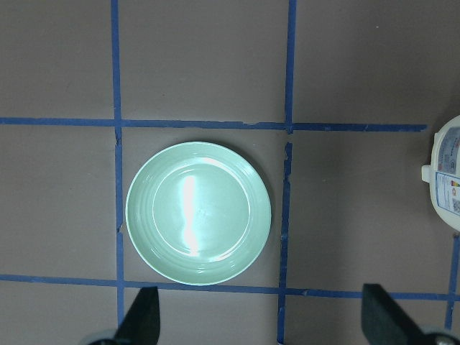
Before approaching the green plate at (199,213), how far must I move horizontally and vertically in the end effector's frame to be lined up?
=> The gripper should go 60 millimetres to the left and 36 millimetres down.
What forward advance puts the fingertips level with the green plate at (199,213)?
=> 324 millimetres or so.
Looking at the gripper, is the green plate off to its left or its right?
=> Going by the photo, left.
